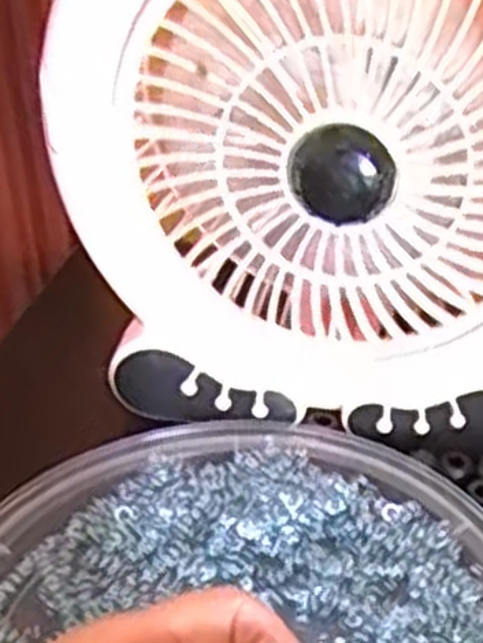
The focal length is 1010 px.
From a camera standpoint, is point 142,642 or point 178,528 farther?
point 178,528

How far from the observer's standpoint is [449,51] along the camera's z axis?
1.261 feet

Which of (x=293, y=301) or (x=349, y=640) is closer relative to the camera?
(x=349, y=640)

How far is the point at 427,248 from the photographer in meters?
0.42

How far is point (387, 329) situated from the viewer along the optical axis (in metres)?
0.46

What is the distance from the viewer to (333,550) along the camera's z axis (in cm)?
41.3

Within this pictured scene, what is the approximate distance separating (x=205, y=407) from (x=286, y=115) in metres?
0.14

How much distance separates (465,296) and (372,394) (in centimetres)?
6.5

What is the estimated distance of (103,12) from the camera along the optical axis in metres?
0.41

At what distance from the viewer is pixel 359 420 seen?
1.517 ft

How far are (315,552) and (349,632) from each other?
0.04 metres

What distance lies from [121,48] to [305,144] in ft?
0.26

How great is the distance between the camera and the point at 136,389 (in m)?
0.47

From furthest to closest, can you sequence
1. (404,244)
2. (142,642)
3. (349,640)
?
1. (404,244)
2. (349,640)
3. (142,642)

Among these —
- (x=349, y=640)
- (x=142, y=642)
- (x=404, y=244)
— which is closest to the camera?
(x=142, y=642)

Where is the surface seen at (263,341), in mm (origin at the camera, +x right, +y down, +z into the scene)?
(10, 10, 465)

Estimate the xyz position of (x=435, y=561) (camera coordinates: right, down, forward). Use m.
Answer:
(0.080, 0.099, 0.403)

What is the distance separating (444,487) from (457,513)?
1.7 centimetres

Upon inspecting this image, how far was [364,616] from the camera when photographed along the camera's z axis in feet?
1.27

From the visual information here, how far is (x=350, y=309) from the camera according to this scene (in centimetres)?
45.2

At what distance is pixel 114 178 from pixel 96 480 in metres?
0.13

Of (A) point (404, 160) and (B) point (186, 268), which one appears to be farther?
(B) point (186, 268)

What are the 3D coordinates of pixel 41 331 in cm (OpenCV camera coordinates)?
(-10.9, 0.7, 57.9)
